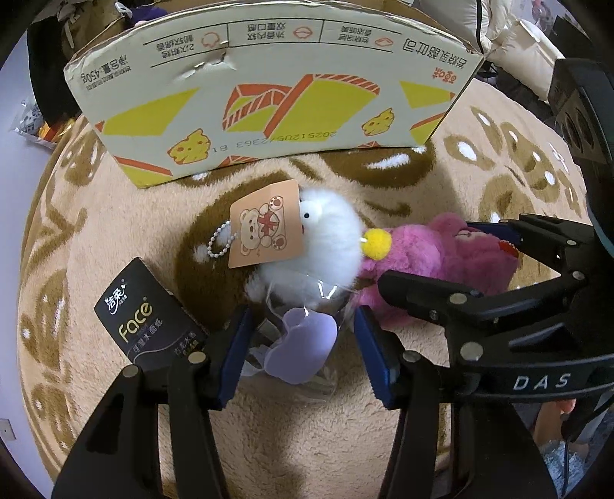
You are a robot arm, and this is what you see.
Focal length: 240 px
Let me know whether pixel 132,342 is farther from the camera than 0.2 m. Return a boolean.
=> False
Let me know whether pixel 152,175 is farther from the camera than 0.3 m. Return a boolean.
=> False
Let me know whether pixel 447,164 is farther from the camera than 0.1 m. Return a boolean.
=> True
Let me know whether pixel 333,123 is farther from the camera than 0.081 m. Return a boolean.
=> True
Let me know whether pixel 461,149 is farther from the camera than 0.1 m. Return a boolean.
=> True
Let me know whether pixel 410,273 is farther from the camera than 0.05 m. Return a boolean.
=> True
